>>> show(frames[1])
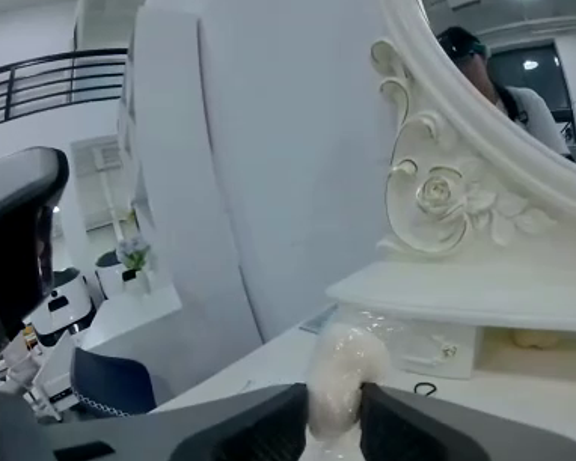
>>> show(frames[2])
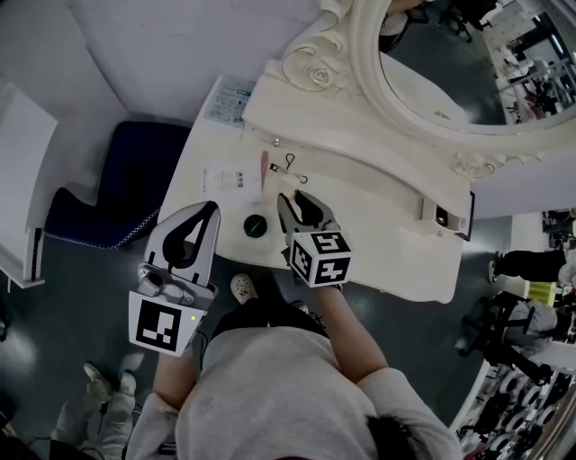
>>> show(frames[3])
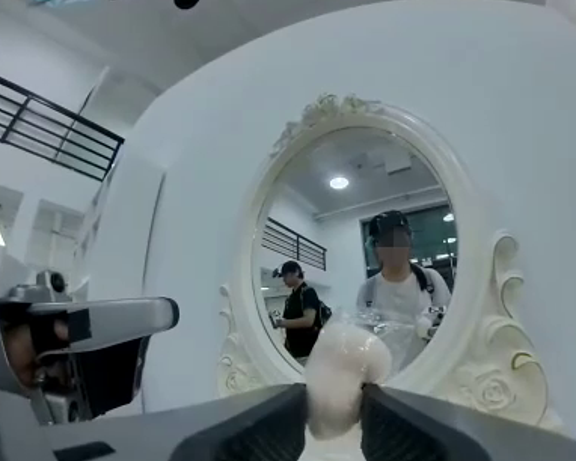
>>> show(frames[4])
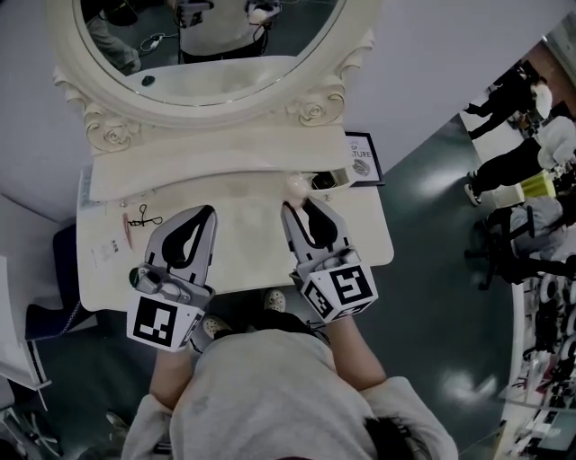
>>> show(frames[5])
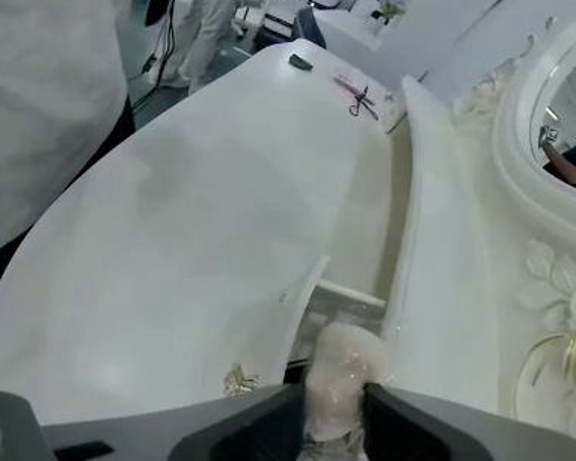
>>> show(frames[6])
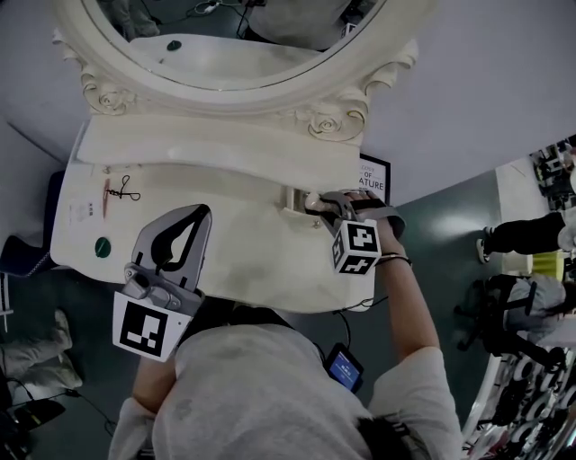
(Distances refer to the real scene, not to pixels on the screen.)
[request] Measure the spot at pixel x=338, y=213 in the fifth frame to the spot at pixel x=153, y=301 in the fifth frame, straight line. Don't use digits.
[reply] eight inches
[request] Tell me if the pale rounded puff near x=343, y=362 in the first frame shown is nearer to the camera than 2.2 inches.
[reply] no
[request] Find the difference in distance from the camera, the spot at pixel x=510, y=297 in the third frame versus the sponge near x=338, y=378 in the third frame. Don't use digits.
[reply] five inches
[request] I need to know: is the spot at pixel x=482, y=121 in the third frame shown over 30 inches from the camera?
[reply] no
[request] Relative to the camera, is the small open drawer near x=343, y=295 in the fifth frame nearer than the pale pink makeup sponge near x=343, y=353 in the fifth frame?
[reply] no
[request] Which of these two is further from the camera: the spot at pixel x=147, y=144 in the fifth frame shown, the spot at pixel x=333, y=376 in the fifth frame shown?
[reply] the spot at pixel x=147, y=144 in the fifth frame shown
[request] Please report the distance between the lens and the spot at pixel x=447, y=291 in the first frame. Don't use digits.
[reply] seven inches
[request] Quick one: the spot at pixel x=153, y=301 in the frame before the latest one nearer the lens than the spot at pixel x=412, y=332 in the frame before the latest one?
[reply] no
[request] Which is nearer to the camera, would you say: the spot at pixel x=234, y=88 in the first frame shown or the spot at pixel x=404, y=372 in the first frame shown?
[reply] the spot at pixel x=404, y=372 in the first frame shown
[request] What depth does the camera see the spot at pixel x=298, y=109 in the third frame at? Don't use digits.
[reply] twenty-seven inches
